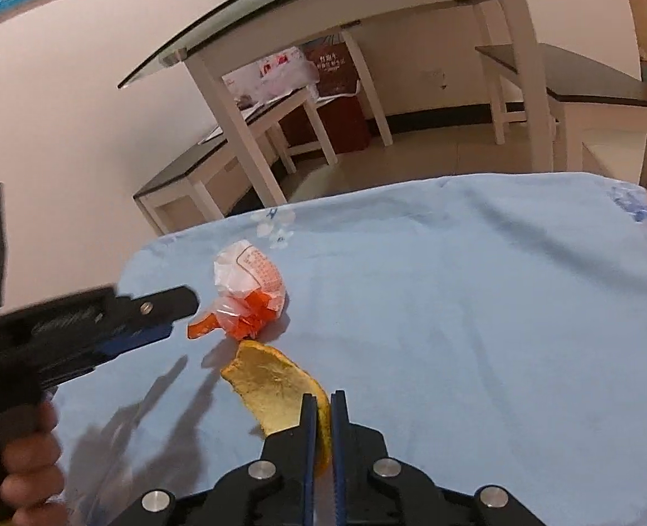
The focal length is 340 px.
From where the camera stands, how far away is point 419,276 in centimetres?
20.1

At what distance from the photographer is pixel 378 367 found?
0.165 meters

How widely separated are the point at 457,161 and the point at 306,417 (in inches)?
55.19

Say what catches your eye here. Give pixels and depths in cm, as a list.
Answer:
- peel (270, 384): 13.9 cm

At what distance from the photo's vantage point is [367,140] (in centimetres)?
171.0

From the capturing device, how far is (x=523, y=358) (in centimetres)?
13.4

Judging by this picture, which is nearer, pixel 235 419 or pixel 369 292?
pixel 235 419

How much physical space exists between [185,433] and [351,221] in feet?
0.628

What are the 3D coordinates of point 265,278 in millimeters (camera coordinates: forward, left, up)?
(210, 36, -9)

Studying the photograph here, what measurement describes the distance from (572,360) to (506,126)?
165.6 cm

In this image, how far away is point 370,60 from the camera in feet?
4.936

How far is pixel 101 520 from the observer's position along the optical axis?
0.138 meters

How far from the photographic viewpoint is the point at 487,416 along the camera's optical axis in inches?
4.82

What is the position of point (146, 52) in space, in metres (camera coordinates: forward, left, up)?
(1.050, 0.690, 0.875)

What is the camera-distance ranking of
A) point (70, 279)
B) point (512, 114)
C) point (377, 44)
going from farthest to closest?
1. point (377, 44)
2. point (512, 114)
3. point (70, 279)

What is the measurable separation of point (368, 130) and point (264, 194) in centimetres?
113.2

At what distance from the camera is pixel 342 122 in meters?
1.636
